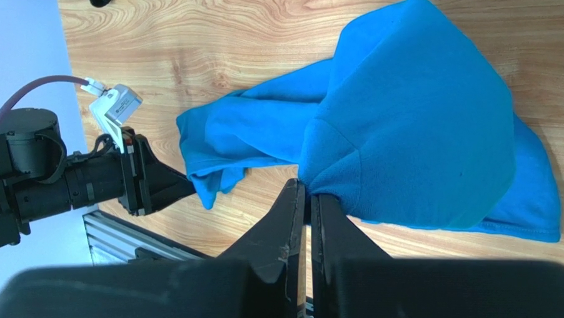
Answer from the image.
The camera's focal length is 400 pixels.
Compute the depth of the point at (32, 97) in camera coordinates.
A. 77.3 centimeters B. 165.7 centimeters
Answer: A
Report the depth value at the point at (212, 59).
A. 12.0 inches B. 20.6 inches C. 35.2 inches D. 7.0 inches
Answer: B
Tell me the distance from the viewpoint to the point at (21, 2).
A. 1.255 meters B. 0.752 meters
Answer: B
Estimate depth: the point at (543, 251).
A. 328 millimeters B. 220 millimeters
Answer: A
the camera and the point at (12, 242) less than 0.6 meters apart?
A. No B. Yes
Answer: B
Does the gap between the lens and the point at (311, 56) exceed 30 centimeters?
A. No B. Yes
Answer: B
